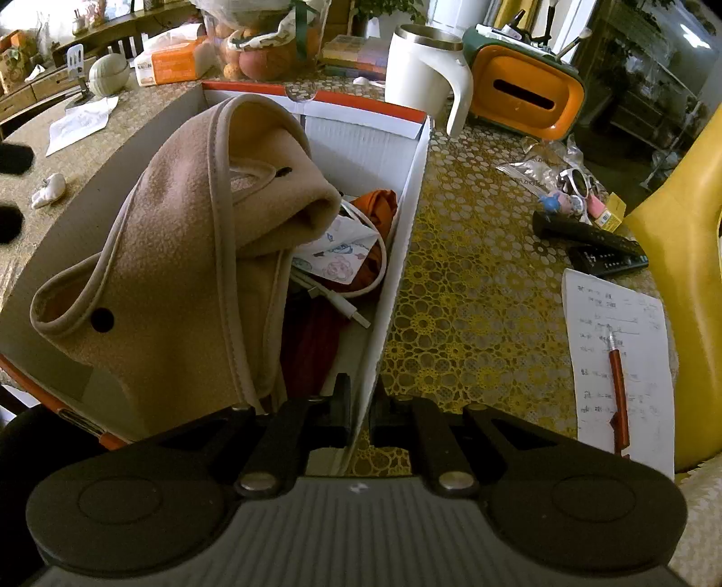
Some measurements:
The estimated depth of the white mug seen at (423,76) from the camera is 343 millimeters.
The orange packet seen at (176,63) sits 405 millimeters from the camera.
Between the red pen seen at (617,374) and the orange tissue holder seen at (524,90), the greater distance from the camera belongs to the orange tissue holder.
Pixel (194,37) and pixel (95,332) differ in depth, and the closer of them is pixel (95,332).
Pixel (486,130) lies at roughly 441 millimeters from the camera.
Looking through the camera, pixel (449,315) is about 269 millimeters away.
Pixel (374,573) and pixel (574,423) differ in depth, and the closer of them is pixel (374,573).
